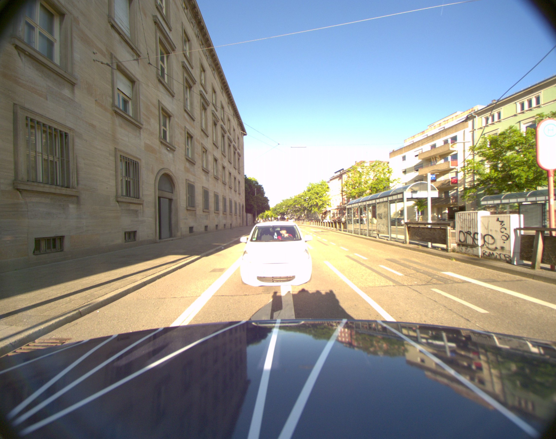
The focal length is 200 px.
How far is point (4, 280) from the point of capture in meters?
5.12

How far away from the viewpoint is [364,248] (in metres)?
10.1

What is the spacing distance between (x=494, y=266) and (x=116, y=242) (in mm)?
13956

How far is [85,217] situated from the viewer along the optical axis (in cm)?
747

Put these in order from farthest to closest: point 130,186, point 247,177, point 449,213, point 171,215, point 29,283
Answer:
point 247,177 → point 449,213 → point 171,215 → point 130,186 → point 29,283

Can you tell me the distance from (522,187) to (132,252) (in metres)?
33.9

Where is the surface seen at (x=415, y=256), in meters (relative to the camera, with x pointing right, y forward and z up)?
(5.43, 7.78, -1.37)

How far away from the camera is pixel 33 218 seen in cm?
591

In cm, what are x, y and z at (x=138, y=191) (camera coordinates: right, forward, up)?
(-736, 1022, 160)

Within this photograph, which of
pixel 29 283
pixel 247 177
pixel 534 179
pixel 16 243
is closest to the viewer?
pixel 29 283

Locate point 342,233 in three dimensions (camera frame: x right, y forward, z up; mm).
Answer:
(5787, 17961, -1093)

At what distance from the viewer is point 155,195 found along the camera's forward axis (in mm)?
11561

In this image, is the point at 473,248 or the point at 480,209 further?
the point at 480,209

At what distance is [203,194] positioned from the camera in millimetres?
18836

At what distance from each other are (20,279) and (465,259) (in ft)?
42.9

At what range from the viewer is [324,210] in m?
75.6

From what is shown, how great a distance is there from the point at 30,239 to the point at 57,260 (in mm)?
1019

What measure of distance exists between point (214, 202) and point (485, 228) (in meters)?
21.2

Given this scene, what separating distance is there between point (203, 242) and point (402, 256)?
11.9 meters

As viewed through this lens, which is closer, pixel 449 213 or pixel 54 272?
pixel 54 272

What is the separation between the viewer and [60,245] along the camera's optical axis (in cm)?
667

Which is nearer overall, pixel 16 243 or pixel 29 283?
pixel 29 283

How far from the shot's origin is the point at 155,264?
7157 mm
